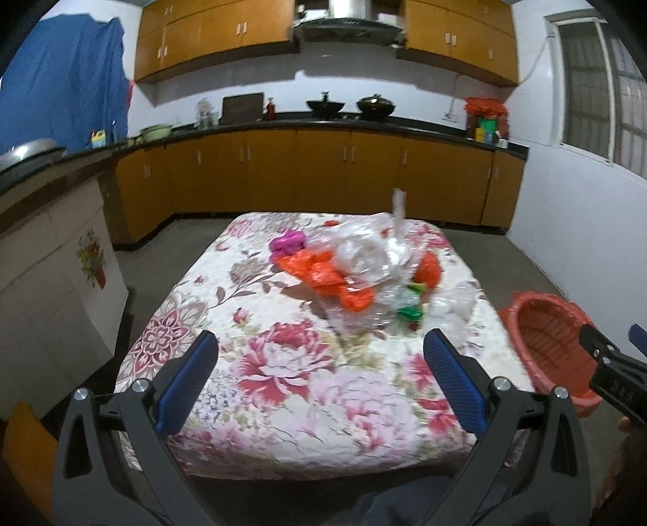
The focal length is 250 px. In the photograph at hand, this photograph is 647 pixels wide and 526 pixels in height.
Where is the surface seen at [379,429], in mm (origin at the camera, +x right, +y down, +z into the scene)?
(57, 164, 202)

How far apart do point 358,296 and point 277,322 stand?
114 millimetres

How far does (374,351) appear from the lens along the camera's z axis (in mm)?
290

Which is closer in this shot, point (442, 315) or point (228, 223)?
point (442, 315)

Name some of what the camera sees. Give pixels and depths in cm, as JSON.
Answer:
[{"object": "floral table", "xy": [283, 384], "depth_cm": 24.6}]

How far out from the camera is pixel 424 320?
329 mm

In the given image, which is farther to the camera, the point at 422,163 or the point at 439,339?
the point at 422,163

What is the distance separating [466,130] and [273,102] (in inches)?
72.39

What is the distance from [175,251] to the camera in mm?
1509

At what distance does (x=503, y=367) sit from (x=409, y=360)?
0.456 feet

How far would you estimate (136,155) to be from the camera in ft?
4.262

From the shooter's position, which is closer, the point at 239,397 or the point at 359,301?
the point at 239,397

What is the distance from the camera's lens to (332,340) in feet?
0.999

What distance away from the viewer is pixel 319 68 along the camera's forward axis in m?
1.718

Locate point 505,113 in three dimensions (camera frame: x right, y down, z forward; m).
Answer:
(1.738, -1.428, 1.528)

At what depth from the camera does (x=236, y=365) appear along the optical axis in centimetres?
26.4

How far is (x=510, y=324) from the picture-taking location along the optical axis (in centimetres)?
31.1

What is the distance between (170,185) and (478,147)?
2555mm
